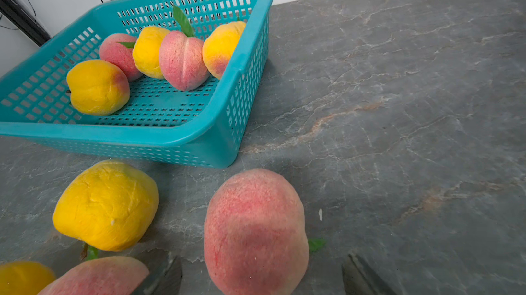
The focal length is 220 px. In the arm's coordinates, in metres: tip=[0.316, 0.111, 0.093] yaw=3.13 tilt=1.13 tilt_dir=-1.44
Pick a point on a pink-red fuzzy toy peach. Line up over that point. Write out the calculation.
Pink-red fuzzy toy peach: pixel (254, 233)
Going straight down, the gripper lands at: (293, 255)
Error right in the image: about -0.019 m
Error up in the image: about 0.010 m
Image right, in the arm's axes = (cos(yaw), sin(yaw)) = (cos(3.13), sin(3.13)) = (-1.000, 0.012)
Image up, in the arm's axes = (-sin(yaw), cos(yaw)) = (-0.012, -1.000)
Move = error right * image right + error up * image up = -0.019 * (-1.000, 0.012) + 0.010 * (-0.012, -1.000) = (0.019, -0.010) m
Target = tip + move = (0.316, 0.111) + (0.019, -0.010) = (0.335, 0.101) m
Length of the move = sqrt(0.019^2 + (-0.010)^2) = 0.021 m
Already lined up (within 0.02 m)? 0.021 >= 0.02, so no
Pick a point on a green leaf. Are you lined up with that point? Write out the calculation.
Green leaf: pixel (183, 27)
Going straight down, the gripper lands at: (293, 255)
Error right in the image: about -0.130 m
Error up in the image: about 0.255 m
Image right, in the arm's axes = (cos(yaw), sin(yaw)) = (cos(3.13), sin(3.13)) = (-1.000, 0.012)
Image up, in the arm's axes = (-sin(yaw), cos(yaw)) = (-0.012, -1.000)
Move = error right * image right + error up * image up = -0.130 * (-1.000, 0.012) + 0.255 * (-0.012, -1.000) = (0.127, -0.257) m
Target = tip + move = (0.316, 0.111) + (0.127, -0.257) = (0.443, -0.146) m
Length of the move = sqrt(0.127^2 + (-0.257)^2) = 0.287 m
Lined up (within 0.02 m)? 0.287 >= 0.02, so no
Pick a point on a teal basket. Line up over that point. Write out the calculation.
Teal basket: pixel (205, 119)
Going straight down, the gripper lands at: (293, 255)
Error right in the image: about -0.041 m
Error up in the image: about 0.065 m
Image right, in the arm's axes = (cos(yaw), sin(yaw)) = (cos(3.13), sin(3.13)) = (-1.000, 0.012)
Image up, in the arm's axes = (-sin(yaw), cos(yaw)) = (-0.012, -1.000)
Move = error right * image right + error up * image up = -0.041 * (-1.000, 0.012) + 0.065 * (-0.012, -1.000) = (0.040, -0.065) m
Target = tip + move = (0.316, 0.111) + (0.040, -0.065) = (0.356, 0.046) m
Length of the move = sqrt(0.040^2 + (-0.065)^2) = 0.076 m
Already lined up (within 0.02 m)? 0.076 >= 0.02, so no
